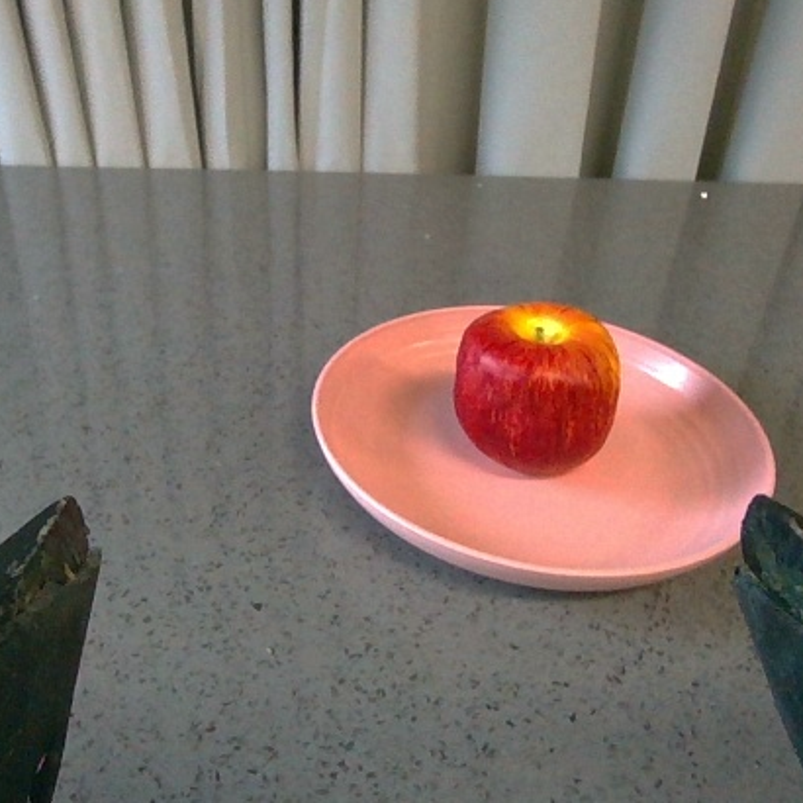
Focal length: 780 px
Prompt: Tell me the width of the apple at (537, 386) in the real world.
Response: Approx. 6.6cm

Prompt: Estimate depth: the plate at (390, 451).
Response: Approx. 35.2cm

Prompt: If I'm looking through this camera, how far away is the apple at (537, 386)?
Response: Approx. 30.2cm

